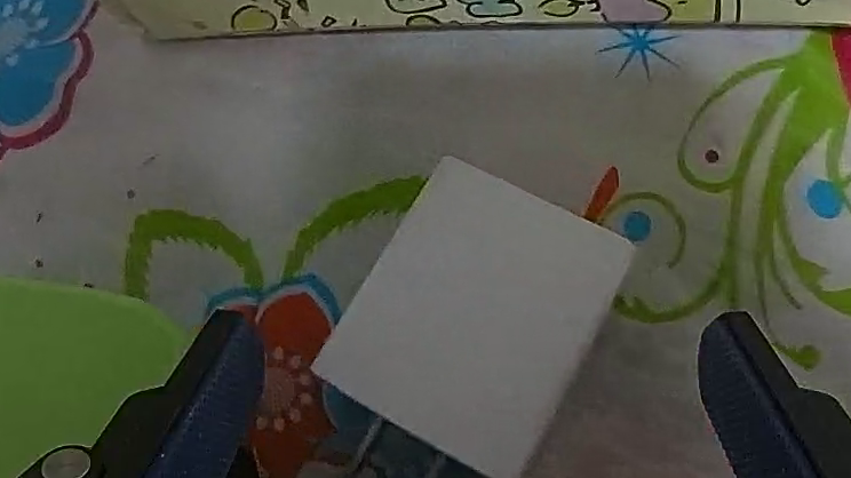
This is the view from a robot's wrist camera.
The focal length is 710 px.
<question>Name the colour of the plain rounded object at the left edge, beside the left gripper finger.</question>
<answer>It is light green.</answer>
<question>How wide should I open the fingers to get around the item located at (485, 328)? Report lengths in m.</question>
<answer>approximately 0.038 meters</answer>
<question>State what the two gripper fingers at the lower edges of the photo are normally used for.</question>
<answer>They are used to grasp and hold objects.</answer>
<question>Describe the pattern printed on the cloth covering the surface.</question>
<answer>The cloth has colourful flowers and curling vine-like swirls on a pale background.</answer>
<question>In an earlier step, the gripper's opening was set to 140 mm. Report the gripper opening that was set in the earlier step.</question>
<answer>140 mm</answer>
